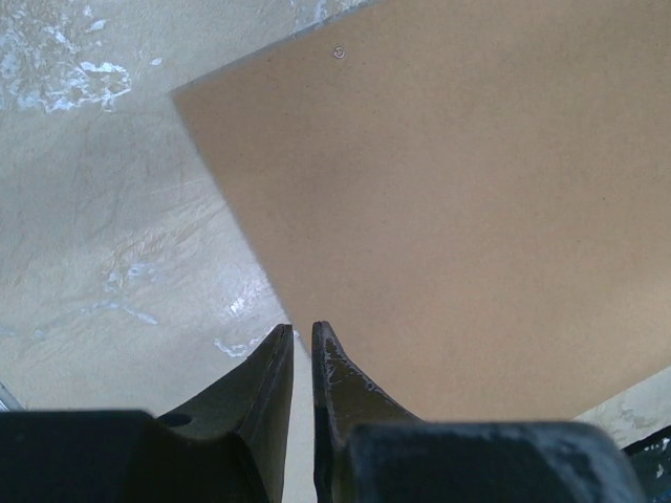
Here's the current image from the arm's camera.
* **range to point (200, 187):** 8.2 in.
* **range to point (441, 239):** 9.8 in.
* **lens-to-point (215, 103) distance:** 7.8 in.
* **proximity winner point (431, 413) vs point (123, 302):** Point (123, 302).
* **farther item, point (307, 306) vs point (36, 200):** Point (307, 306).
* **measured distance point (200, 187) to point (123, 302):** 2.7 in.
